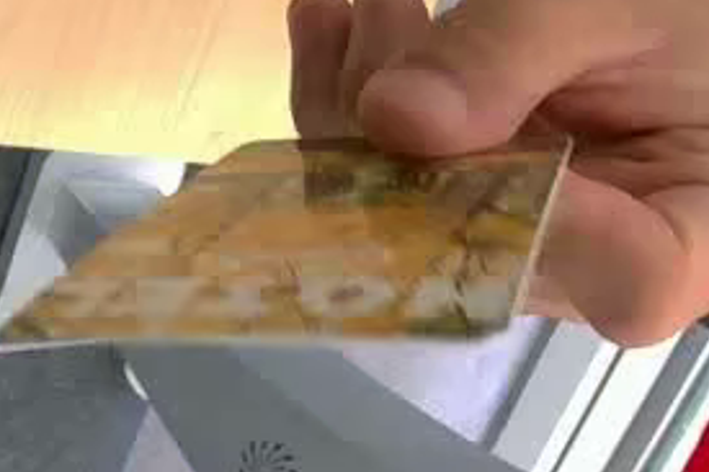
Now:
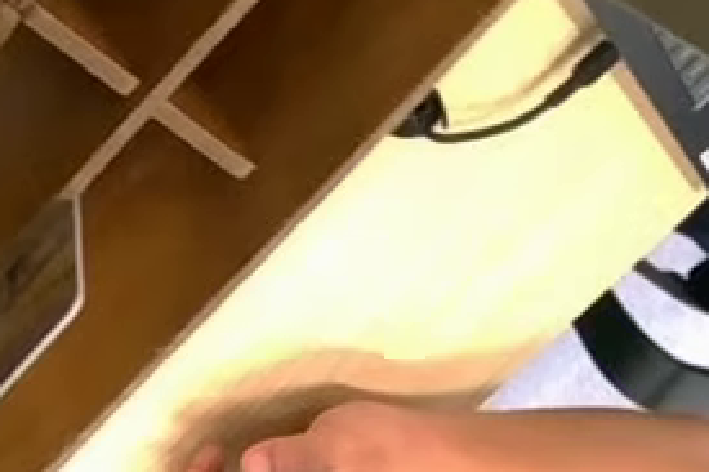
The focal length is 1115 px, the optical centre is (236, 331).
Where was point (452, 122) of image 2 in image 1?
out of view
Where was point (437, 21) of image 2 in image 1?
out of view
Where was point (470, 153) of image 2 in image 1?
out of view
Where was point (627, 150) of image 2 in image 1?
out of view
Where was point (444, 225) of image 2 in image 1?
out of view
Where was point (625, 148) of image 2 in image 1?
out of view
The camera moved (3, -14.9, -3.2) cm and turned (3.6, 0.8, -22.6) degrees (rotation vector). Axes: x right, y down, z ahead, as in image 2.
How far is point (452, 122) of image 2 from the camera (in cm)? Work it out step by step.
In image 1: out of view, so can't triangulate
Depth ≈ 43.6 cm
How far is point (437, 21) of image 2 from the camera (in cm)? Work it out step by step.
In image 1: out of view, so can't triangulate
Depth ≈ 18.8 cm
